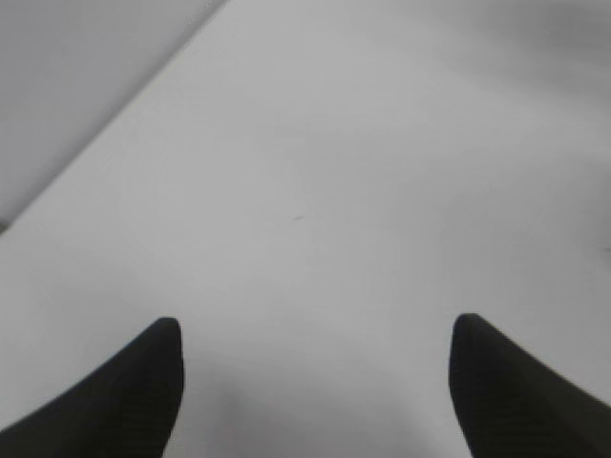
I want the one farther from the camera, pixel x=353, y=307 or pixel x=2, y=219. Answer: pixel x=2, y=219
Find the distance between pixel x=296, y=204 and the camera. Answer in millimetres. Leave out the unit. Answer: 303
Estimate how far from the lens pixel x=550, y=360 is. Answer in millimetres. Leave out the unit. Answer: 226
